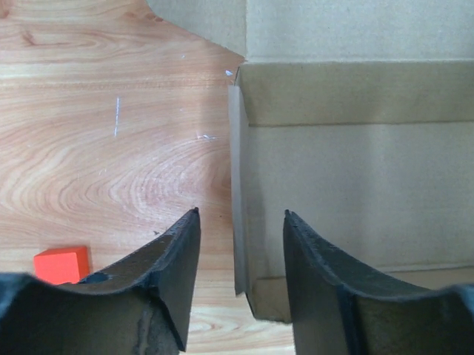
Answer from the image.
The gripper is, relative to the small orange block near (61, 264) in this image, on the right.
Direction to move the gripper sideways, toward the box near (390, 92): right.
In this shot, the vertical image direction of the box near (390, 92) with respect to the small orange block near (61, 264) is up.
